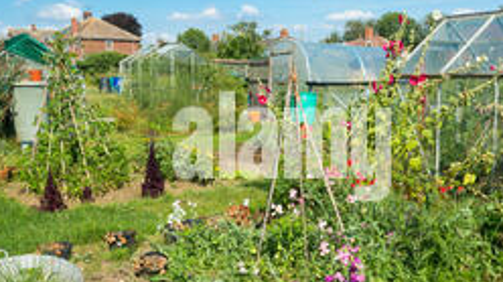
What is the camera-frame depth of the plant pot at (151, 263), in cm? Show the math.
Edges: (136, 263), (167, 263)
Actual span across the view ≈ 30.2 cm
Apparent span = 167 - 136 = 31 px
Focal length ≈ 510 px
Depth = focal length × actual span / apparent span = 510 × 30.2 / 31 = 496.8 cm
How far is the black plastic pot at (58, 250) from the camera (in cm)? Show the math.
Edges: (40, 248), (72, 255)
Actual span across the view ≈ 32.5 cm
Apparent span = √((72 - 40)² + (255 - 248)²) = 33 px
Depth = focal length × actual span / apparent span = 510 × 32.5 / 33 = 502.3 cm
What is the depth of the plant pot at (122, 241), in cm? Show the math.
Edges: (105, 240), (136, 237)
Actual span across the view ≈ 35.0 cm
Apparent span = √((136 - 105)² + (240 - 237)²) = 31 px
Depth = focal length × actual span / apparent span = 510 × 35.0 / 31 = 575.8 cm
